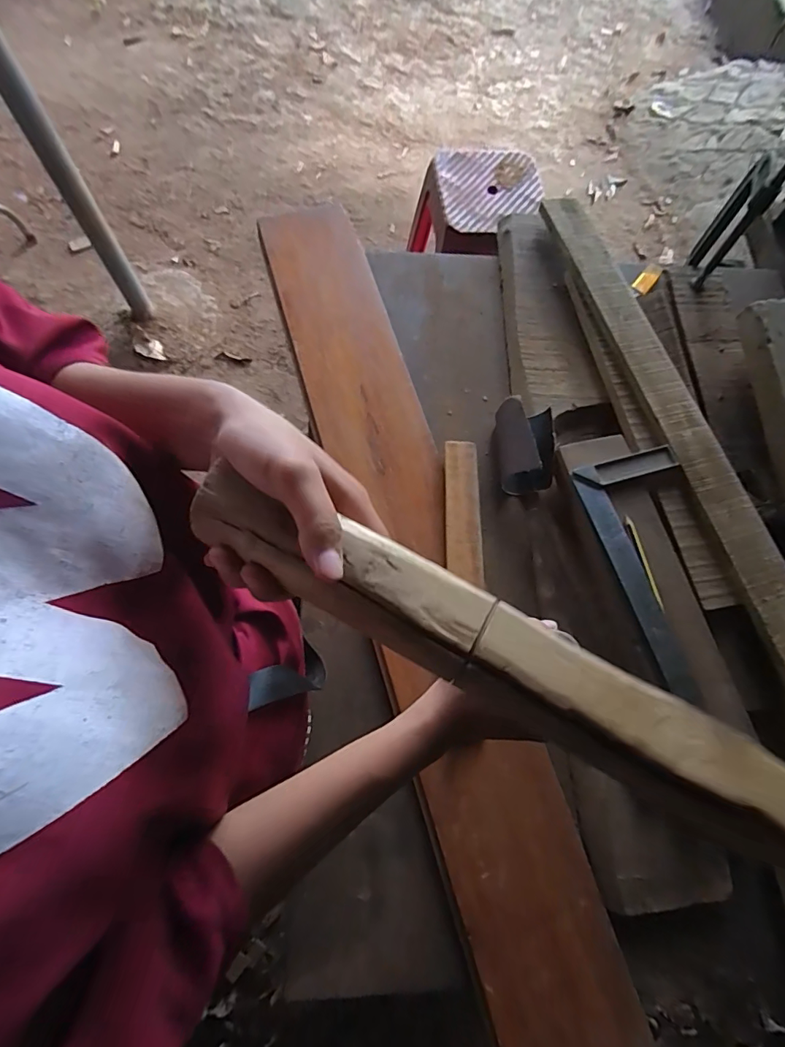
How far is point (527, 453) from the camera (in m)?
0.524
